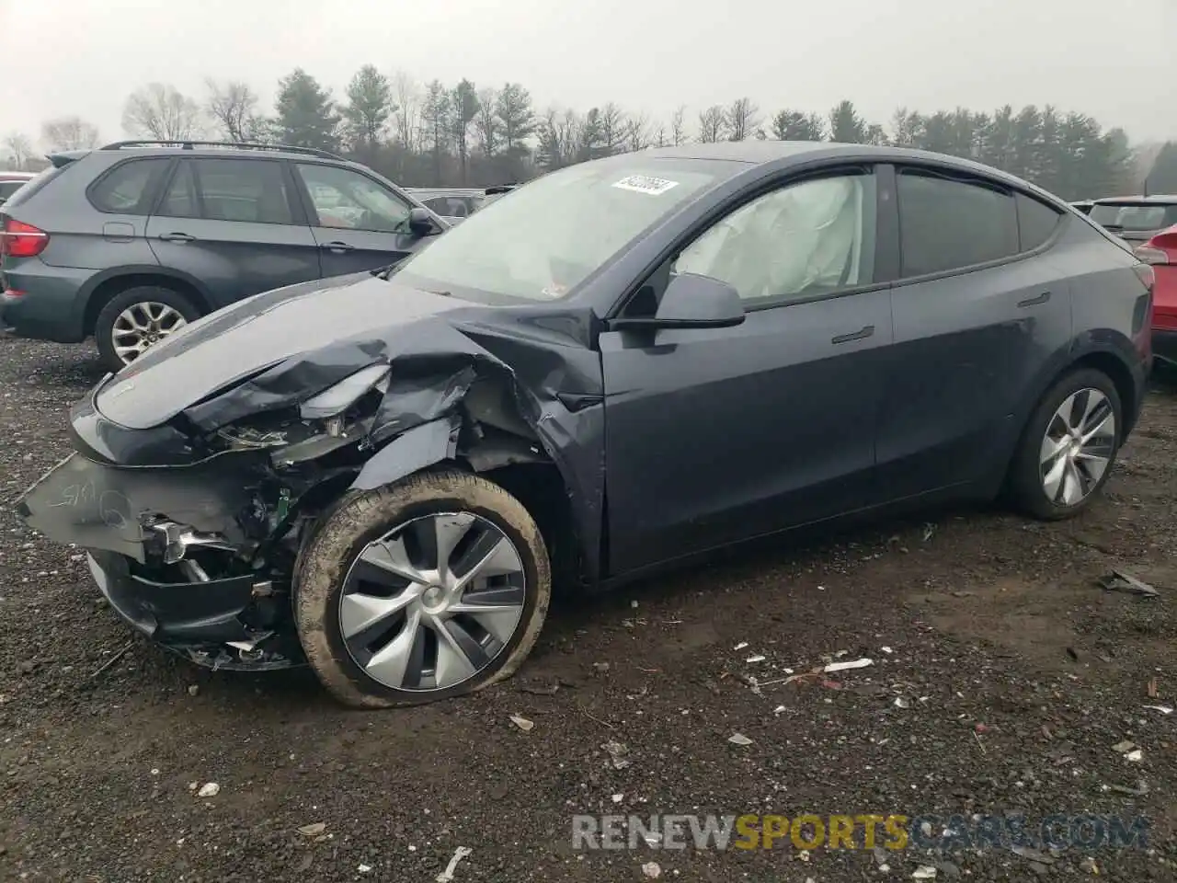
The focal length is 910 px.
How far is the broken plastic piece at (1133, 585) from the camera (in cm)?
360.7
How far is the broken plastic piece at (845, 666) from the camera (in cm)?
299.6
